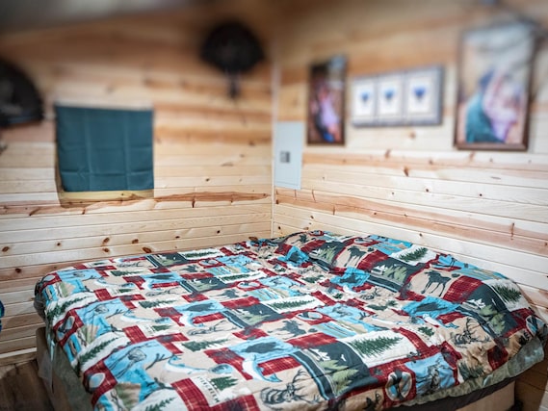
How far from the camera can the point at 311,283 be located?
213cm

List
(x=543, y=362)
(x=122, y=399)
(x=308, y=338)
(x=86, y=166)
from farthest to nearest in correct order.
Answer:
(x=86, y=166) > (x=543, y=362) > (x=308, y=338) > (x=122, y=399)

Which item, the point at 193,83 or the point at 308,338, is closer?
the point at 308,338

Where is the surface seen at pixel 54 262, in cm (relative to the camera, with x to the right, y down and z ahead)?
(-114, 30, 246)

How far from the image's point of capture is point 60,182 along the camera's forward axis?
2318 millimetres

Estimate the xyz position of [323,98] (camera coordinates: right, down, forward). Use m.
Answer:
(0.23, -0.50, 2.22)

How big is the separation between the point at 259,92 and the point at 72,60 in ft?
3.20

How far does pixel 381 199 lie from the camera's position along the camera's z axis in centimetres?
242

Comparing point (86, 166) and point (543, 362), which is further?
point (86, 166)

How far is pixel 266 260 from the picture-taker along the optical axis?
97.2 inches

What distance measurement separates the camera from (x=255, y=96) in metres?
2.49

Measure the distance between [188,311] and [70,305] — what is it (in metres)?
0.47

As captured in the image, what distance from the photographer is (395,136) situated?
2201 mm

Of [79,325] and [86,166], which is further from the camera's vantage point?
[86,166]

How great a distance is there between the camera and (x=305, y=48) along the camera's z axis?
83.3 inches

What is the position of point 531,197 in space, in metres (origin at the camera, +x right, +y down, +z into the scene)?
(1.01, -0.03, 1.83)

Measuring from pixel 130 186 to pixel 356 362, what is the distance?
4.99ft

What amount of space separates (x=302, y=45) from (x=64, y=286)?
1.48 meters

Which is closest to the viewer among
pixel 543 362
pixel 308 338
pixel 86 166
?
pixel 308 338

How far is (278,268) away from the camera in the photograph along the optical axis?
2342 mm

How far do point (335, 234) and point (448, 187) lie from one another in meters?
0.73

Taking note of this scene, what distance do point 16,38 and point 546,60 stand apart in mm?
1618

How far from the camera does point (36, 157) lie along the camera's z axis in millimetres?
2178
